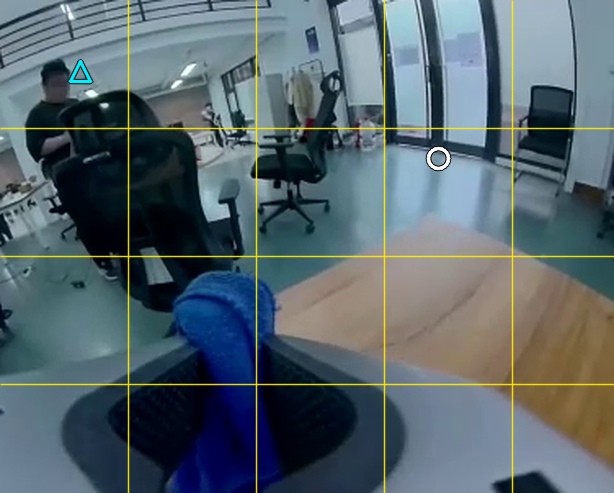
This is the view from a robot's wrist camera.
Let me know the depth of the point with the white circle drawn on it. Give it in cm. 328 centimeters.
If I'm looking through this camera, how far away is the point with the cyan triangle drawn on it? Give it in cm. 242 centimeters.
